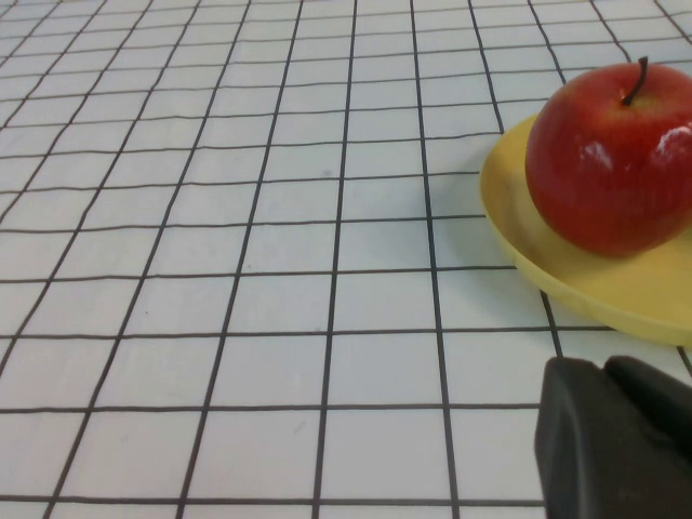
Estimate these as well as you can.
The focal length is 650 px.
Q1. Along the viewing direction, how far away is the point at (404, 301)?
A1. Approx. 11.9 inches.

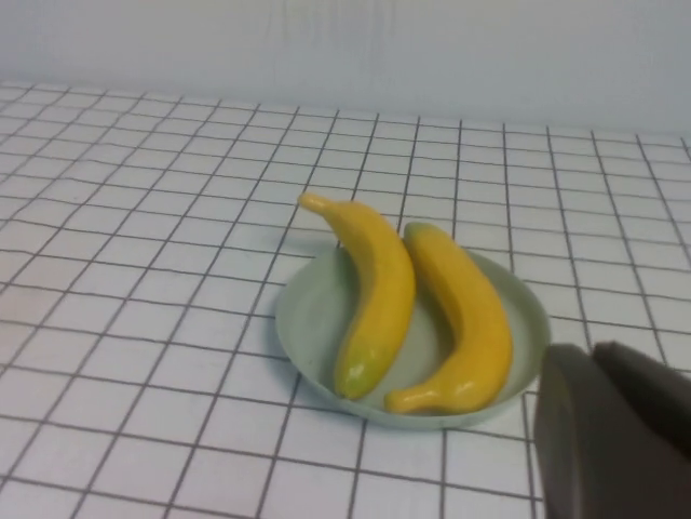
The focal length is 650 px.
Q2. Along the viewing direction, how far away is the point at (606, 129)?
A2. Approx. 29.9 inches.

